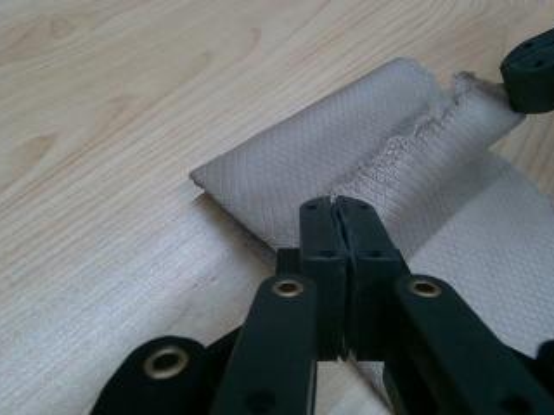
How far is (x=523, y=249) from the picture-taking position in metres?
0.16

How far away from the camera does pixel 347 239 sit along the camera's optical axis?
3.45 inches

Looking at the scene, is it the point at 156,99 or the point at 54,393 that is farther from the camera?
the point at 156,99

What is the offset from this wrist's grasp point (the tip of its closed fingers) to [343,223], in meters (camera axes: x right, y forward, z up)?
(0.001, -0.020, 0.004)

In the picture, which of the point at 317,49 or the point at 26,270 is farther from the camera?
the point at 317,49

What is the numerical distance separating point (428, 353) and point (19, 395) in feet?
0.41

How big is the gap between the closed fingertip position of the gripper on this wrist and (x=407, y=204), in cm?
2.8

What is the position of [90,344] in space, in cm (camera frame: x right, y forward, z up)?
(-6.1, 12.6, -4.5)

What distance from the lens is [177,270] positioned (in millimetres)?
140

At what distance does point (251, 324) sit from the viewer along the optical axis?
0.205 feet

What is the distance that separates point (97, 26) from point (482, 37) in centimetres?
22.1

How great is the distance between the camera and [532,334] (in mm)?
134

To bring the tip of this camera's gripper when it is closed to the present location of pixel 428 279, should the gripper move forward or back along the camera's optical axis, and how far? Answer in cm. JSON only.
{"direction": "back", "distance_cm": 4.1}

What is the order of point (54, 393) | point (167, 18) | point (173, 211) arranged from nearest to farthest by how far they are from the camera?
1. point (54, 393)
2. point (173, 211)
3. point (167, 18)

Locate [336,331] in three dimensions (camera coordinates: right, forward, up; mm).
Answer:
(12, 76, -25)

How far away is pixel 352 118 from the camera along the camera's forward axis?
0.534 feet

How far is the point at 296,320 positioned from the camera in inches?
2.49

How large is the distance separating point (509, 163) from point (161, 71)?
17.5cm

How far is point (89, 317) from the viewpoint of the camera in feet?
0.42

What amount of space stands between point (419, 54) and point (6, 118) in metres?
0.21

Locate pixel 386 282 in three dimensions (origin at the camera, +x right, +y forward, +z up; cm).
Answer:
(2.3, 7.7, -1.6)

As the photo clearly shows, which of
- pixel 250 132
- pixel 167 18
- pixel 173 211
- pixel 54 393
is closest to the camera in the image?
pixel 54 393

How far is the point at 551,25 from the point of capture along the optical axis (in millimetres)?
240

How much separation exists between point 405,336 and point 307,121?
0.372 ft

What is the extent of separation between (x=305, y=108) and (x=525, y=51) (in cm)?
8.7

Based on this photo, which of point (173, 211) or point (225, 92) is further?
point (225, 92)

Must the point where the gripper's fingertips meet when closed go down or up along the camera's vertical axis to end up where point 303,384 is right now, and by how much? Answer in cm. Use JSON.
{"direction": "down", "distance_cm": 1.7}
